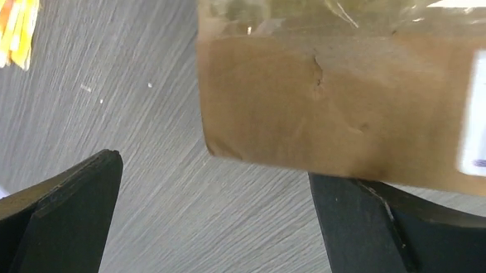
How far would the fingers have to move in a straight line to touch the white printed label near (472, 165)? Around 0.095 meters
